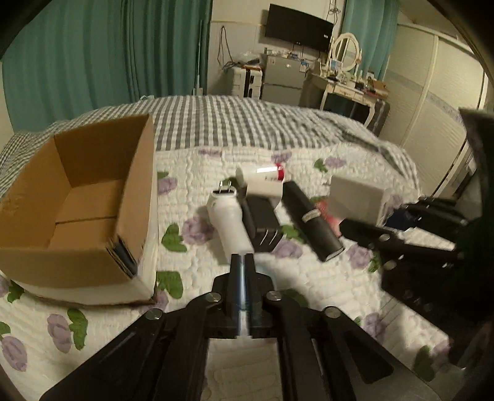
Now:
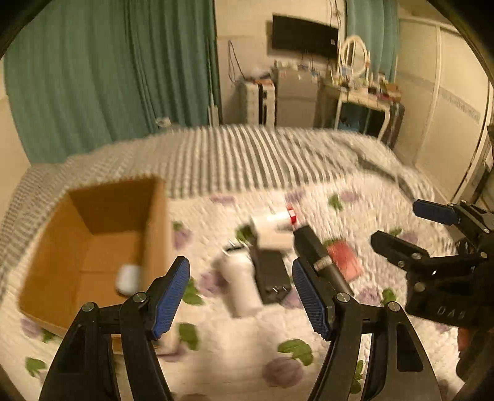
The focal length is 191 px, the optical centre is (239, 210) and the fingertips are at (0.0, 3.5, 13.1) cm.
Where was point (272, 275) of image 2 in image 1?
[262, 220]
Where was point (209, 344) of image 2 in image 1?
[194, 291]
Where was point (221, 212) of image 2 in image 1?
[208, 163]
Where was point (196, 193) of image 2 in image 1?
[183, 146]
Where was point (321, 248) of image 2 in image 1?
[309, 202]
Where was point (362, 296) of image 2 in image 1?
[352, 252]
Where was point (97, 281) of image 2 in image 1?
[72, 228]
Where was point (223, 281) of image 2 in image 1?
[208, 228]
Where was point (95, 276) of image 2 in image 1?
[70, 224]
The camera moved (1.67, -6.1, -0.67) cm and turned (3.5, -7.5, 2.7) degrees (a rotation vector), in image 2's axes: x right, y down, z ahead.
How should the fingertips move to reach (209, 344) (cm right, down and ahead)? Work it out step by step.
In image 1: (194, 291)
Lens distortion: too large to triangulate
Estimated depth ~ 18.1 cm
Right of the camera ~ -3.5 cm
Down from the camera ~ 15.7 cm
From the fingertips = (right, down, depth) - fingertips = (-3.5, 15.7, 18.1) - (0.0, 3.5, 13.1) = (-3.5, 12.2, 5.0) cm
If I closed now, would that point be between the fingertips? no
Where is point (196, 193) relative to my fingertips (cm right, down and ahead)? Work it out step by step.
In image 1: (183, 146)
Lens distortion: too large to triangulate
Estimated depth ~ 35.3 cm
Right of the camera ~ -8.3 cm
Down from the camera ~ -3.2 cm
From the fingertips = (right, down, depth) - fingertips = (-8.3, -3.2, 35.3) - (0.0, 3.5, 13.1) = (-8.3, -6.7, 22.2) cm
If I closed now, would that point be between the fingertips? no
